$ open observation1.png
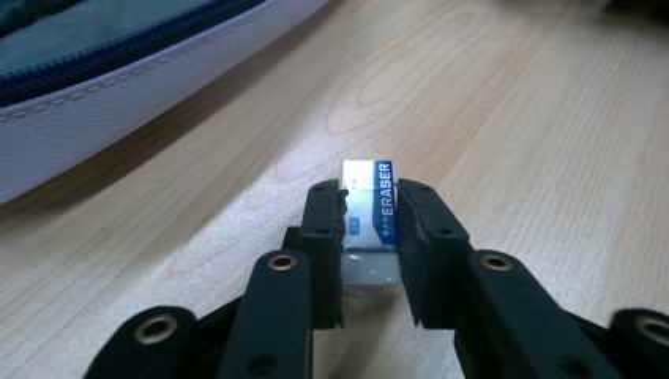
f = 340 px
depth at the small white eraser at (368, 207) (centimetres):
10
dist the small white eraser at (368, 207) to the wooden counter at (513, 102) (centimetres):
10
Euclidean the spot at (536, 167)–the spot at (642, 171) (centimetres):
5
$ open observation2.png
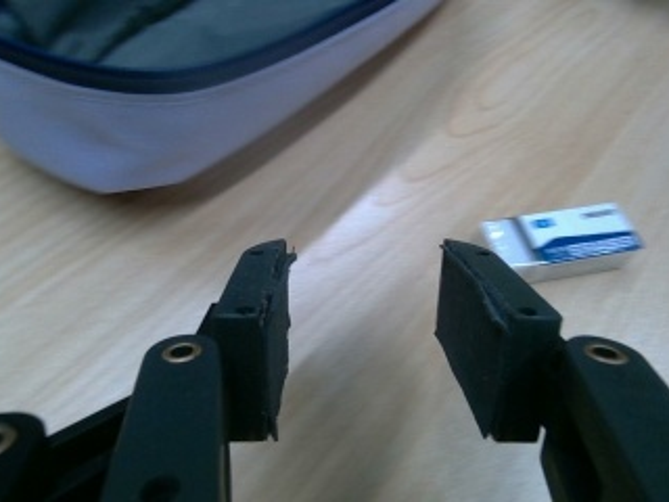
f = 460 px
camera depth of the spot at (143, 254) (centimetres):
14
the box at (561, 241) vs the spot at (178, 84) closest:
spot at (178, 84)
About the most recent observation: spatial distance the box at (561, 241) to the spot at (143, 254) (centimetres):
13
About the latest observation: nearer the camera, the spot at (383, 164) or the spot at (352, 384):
spot at (352, 384)
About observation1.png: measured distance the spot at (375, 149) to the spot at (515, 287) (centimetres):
8
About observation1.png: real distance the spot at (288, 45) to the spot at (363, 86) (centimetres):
4
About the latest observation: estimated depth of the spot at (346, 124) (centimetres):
17
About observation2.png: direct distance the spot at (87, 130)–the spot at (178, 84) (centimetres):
3
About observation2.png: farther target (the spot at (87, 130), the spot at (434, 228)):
spot at (434, 228)
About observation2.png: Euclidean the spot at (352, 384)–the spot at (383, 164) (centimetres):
8
